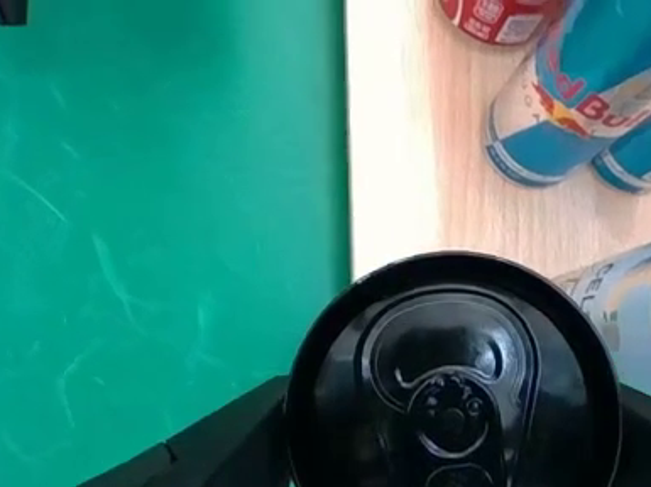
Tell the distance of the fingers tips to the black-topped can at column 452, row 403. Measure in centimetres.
1.8
